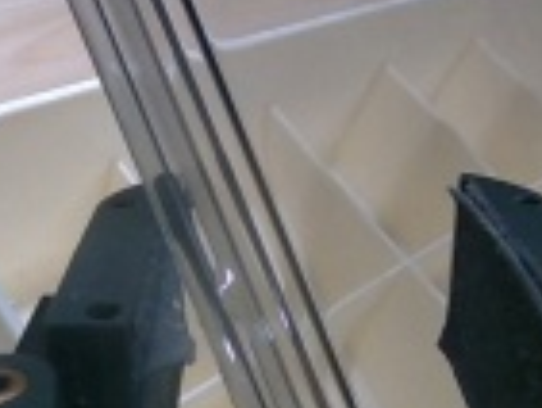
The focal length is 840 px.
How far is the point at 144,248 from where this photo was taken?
91 millimetres

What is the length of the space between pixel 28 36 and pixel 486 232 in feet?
0.817

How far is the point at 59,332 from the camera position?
0.075 m

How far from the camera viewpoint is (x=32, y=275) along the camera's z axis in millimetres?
227

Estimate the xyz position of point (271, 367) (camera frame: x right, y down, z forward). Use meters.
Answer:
(0.000, 0.018, 0.092)

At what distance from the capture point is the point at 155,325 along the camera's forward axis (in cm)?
8.3

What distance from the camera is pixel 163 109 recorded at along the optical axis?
0.310 ft

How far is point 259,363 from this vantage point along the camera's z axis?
0.303 feet

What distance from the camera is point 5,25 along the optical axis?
303 mm

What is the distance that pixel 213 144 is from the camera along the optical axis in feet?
0.306

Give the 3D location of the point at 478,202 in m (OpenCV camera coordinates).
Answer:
(0.024, 0.000, 0.097)

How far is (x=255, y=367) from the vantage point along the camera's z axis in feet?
0.303

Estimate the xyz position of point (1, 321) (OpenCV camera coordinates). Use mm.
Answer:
(-48, 21, 146)
